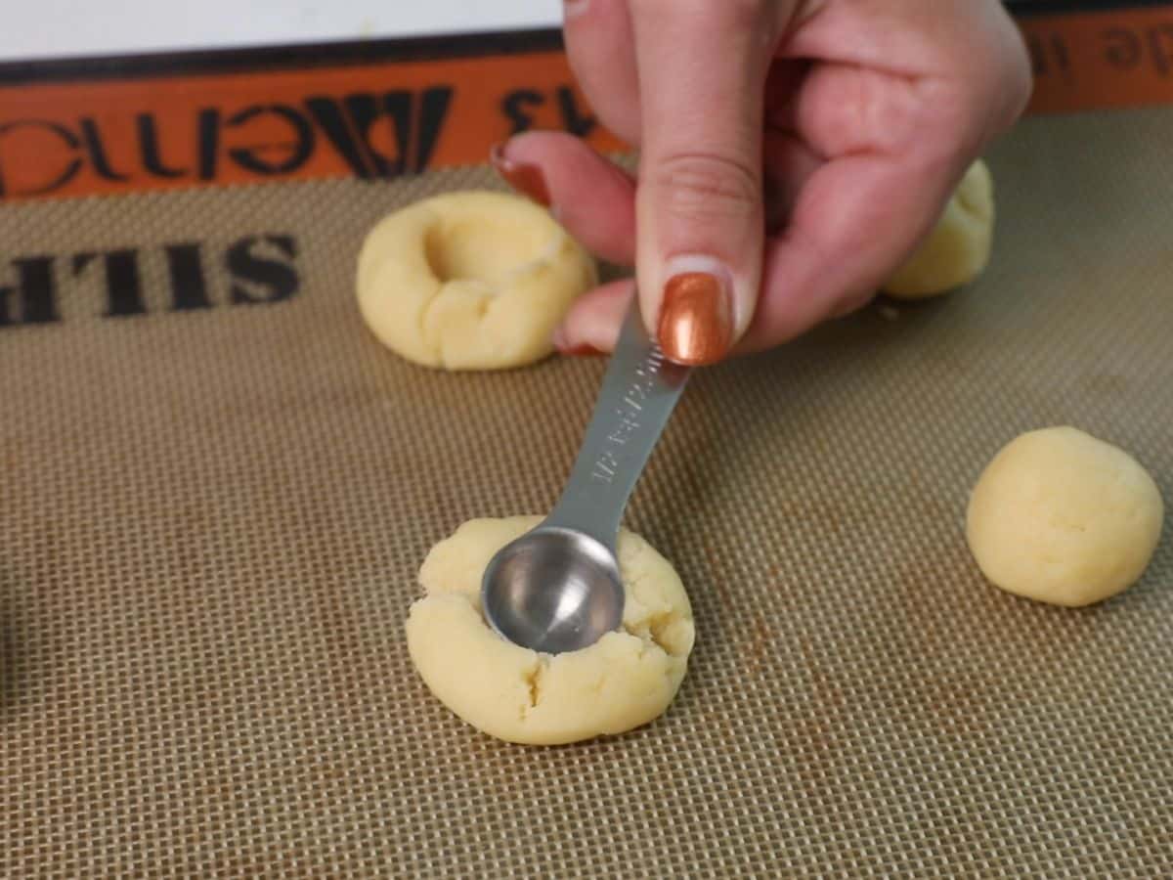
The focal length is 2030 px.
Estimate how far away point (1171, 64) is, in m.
0.437
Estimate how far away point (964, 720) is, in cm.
31.2
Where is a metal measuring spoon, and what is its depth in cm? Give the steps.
Position in the image: (586, 512)
Edges: (530, 646), (657, 347)
Size in the image = √((657 - 530)² + (646 - 347)²) = 325 px
Real size ≈ 5.1 cm
Depth = focal length · real size / size in the image = 2030 · 5.1 / 325 = 31.9 cm
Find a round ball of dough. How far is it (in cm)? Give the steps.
Position in the image: (543, 679)
Edges: (407, 629), (686, 667)
Size in the image = √((686 - 407)² + (667 - 629)²) = 282 px
Real size ≈ 4.2 cm
Depth = focal length · real size / size in the image = 2030 · 4.2 / 282 = 30.2 cm
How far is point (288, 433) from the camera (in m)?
0.355
